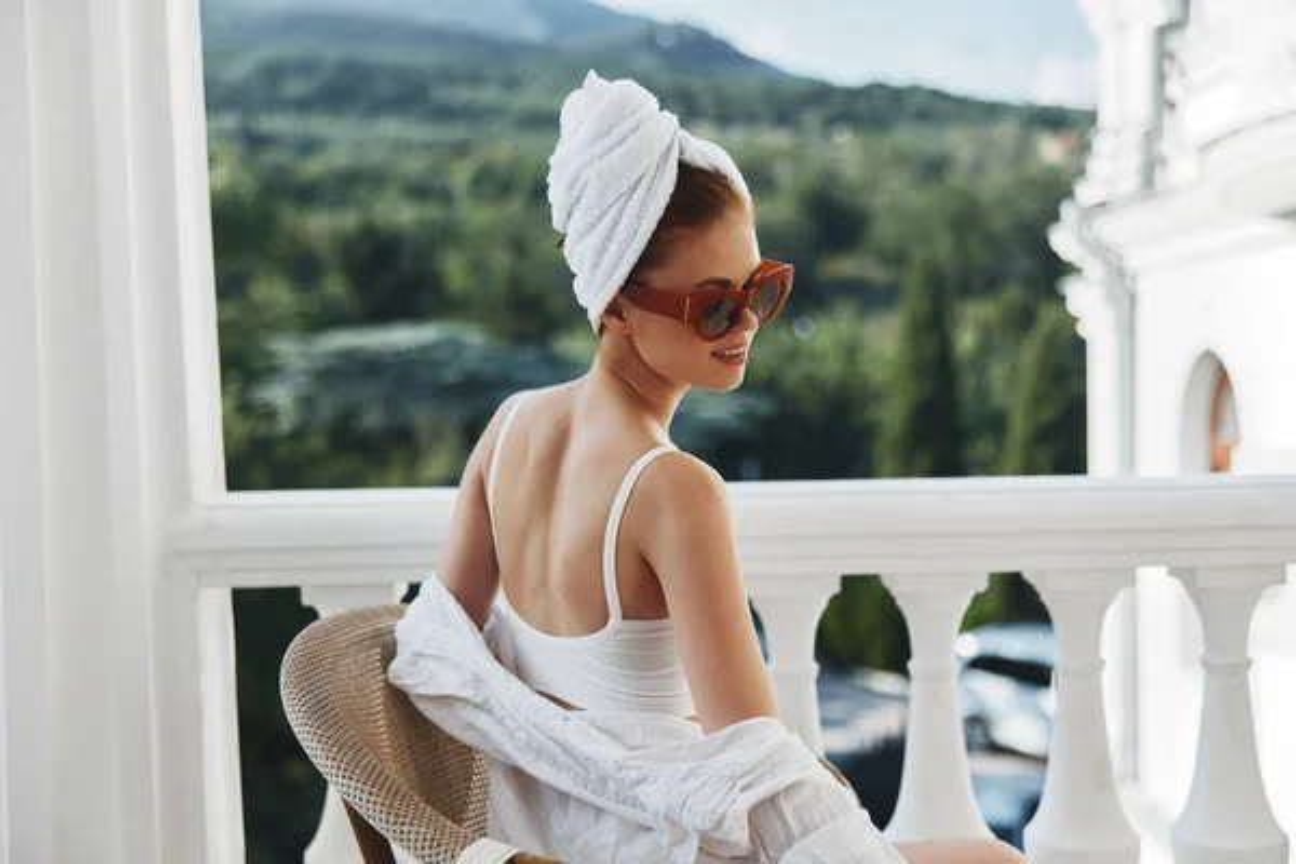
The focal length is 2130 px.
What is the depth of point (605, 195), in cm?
208.2
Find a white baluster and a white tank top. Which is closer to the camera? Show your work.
White baluster: pixel (936, 713), depth ≈ 266.0 cm
White tank top: pixel (608, 649), depth ≈ 210.2 cm
Depths: 210.2 < 266.0
Closer to the camera: white tank top
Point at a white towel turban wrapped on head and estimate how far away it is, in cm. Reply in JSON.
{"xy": [618, 180], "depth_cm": 207.5}
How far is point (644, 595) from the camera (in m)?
2.073
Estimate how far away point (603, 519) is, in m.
2.057
